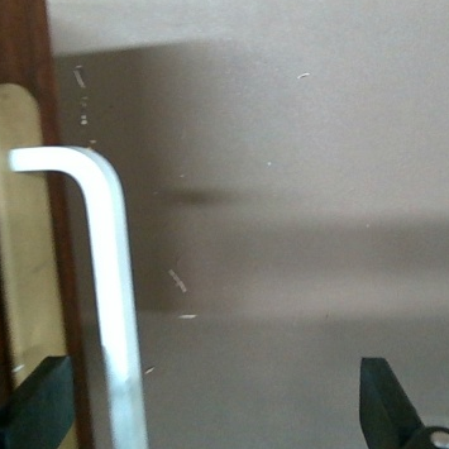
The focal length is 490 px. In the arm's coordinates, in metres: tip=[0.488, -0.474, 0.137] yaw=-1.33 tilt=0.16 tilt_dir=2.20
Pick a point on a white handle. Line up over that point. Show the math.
White handle: at (86, 166)
Spot straight below the gripper: (263, 250)
Error right in the picture ≈ -0.036 m
Error up in the picture ≈ 0.070 m
Picture right, in the arm's axes = (cos(yaw), sin(yaw)) = (cos(-1.33), sin(-1.33)) = (0.238, -0.971)
Picture up, in the arm's axes = (-sin(yaw), cos(yaw)) = (0.971, 0.238)
Move = error right · picture right + error up · picture up = -0.036 · (0.238, -0.971) + 0.070 · (0.971, 0.238) = (0.059, 0.052) m
Target = tip + move = (0.488, -0.474) + (0.059, 0.052) = (0.547, -0.422) m
Length of the move = √(0.059² + 0.052²) = 0.079 m
Lined up already (within 0.02 m)? 0.079 ≥ 0.02, so no
